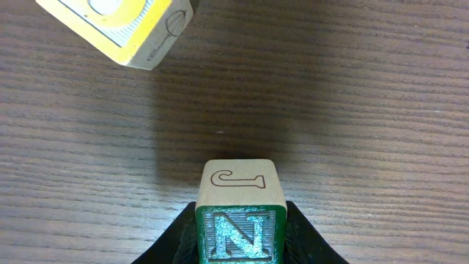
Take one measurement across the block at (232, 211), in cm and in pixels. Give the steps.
Physical span ≈ 2.9 cm
Edges: (196, 211), (286, 211)
Apparent span = 286 - 196 = 90 px
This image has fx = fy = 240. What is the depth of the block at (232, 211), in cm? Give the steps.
Distance from the camera = focal length · physical span / apparent span = 240 · 2.9 / 90 = 7.7 cm
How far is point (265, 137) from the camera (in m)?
0.107
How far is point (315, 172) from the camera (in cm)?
11.2
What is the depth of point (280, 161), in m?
0.110
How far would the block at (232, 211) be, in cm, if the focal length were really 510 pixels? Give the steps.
Distance from the camera = focal length · physical span / apparent span = 510 · 2.9 / 90 = 16.4 cm
